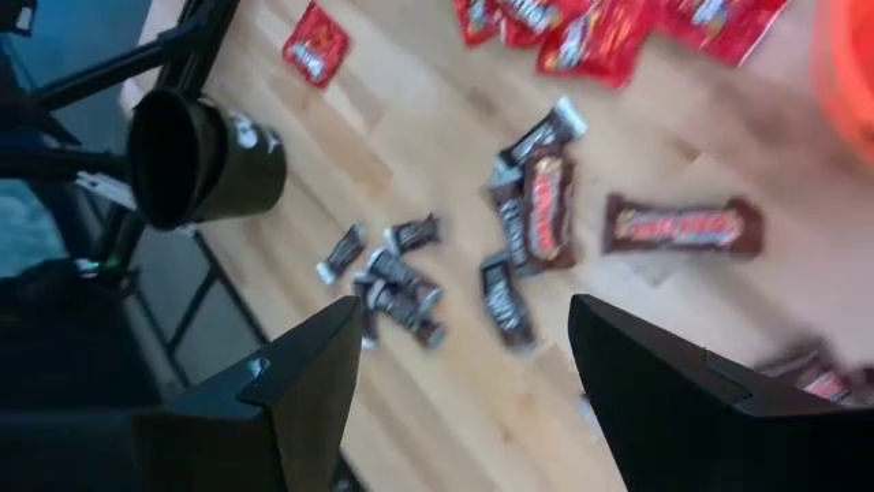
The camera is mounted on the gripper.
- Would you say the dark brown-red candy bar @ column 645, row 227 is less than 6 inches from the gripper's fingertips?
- no
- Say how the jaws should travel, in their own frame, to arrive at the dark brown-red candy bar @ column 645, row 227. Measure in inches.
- 5.1 inches right, 1.5 inches down, 7.3 inches forward
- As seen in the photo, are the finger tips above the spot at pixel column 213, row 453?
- yes
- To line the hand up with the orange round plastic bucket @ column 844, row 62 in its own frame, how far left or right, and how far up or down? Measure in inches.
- 5.9 inches right, 2.4 inches up
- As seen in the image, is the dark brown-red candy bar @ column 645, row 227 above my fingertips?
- yes
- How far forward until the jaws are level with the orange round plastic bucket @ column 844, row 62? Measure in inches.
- 3.5 inches
